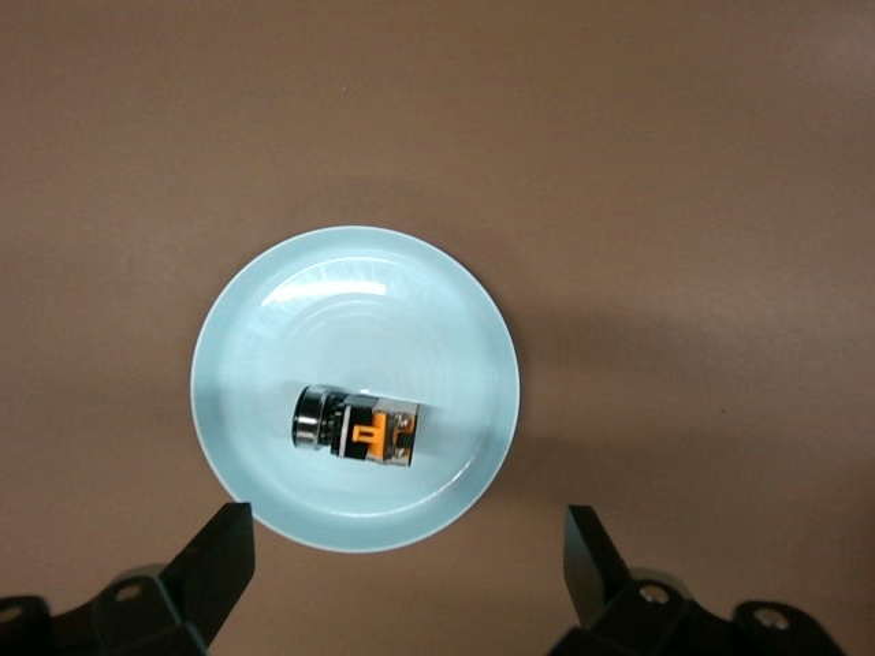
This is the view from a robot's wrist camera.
The forward distance from the fingertips along the gripper's pointing direction to the blue plate at pixel (369, 310) is 15.1 centimeters.
The lateral and vertical move bringing the gripper in line with the blue plate at pixel (369, 310) is 3.2 centimeters left and 6.3 centimeters up.
